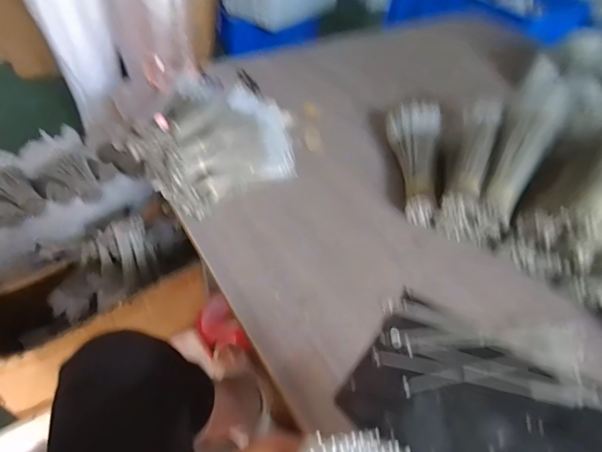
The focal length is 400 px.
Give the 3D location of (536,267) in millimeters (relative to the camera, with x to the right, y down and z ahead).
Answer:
(335, 60, 582)

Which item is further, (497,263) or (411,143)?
(411,143)

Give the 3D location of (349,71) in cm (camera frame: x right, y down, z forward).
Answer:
(12.5, -40.7, 104.9)

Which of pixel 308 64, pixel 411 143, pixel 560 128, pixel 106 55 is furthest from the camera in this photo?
pixel 106 55

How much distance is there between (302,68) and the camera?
1.06 metres

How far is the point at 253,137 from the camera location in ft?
2.16

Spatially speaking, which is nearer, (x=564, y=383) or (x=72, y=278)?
(x=564, y=383)

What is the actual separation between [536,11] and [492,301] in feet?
4.18

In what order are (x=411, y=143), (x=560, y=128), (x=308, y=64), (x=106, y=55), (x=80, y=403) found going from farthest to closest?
(x=106, y=55)
(x=308, y=64)
(x=411, y=143)
(x=560, y=128)
(x=80, y=403)

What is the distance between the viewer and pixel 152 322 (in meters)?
0.82

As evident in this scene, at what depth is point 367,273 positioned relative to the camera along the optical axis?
0.56 m

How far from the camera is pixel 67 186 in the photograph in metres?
0.97

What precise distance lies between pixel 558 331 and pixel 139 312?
71.3 cm

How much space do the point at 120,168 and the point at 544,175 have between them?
97.6 cm

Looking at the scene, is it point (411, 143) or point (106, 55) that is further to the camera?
point (106, 55)

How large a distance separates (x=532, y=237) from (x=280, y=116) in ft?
1.41

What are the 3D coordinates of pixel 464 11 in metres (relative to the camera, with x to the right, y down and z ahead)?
(0.616, -0.812, 1.529)

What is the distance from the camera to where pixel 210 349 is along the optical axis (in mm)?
876

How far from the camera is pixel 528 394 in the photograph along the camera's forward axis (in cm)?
46.8

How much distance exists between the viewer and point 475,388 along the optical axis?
0.46m

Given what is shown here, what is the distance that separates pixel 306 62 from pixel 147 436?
94.4 centimetres

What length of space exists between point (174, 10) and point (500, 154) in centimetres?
64.8

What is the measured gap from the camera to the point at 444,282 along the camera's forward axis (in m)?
0.57
